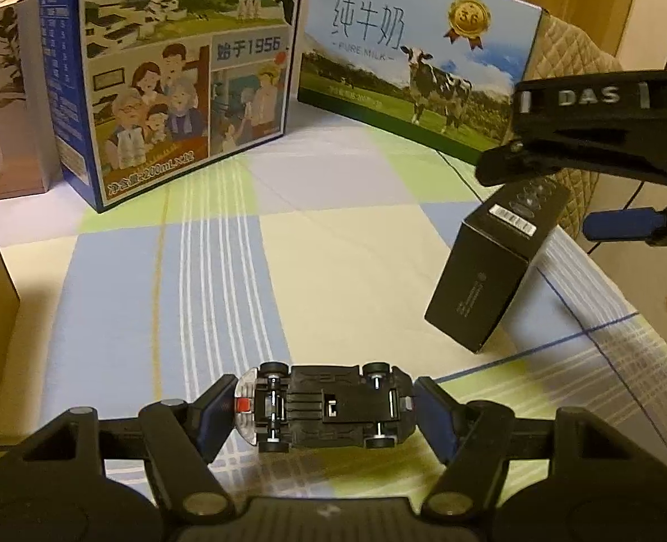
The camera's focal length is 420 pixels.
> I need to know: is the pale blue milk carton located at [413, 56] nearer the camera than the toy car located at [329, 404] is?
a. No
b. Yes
a. No
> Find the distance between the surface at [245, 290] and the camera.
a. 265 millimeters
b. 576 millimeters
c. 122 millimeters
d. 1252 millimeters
a. 265 millimeters
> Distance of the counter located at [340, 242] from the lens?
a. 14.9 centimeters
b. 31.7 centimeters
b. 31.7 centimeters
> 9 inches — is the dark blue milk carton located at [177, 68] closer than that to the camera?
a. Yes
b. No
b. No
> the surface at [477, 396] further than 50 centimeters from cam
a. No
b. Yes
a. No
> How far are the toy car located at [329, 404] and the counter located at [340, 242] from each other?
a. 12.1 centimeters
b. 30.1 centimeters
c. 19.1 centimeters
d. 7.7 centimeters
c. 19.1 centimeters
